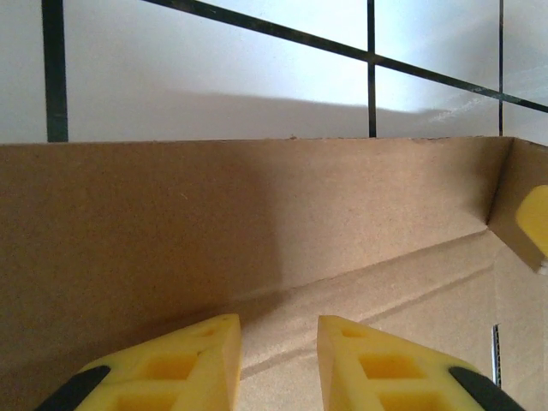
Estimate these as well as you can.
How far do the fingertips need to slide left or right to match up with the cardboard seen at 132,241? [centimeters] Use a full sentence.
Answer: The left-right offset of the cardboard seen at 132,241 with respect to the end effector is 3.4 centimetres to the left.
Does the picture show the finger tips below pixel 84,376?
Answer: No.
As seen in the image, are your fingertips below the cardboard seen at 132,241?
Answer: Yes.
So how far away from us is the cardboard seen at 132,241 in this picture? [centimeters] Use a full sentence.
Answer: Measured from the camera, the cardboard seen at 132,241 is 7.8 centimetres away.
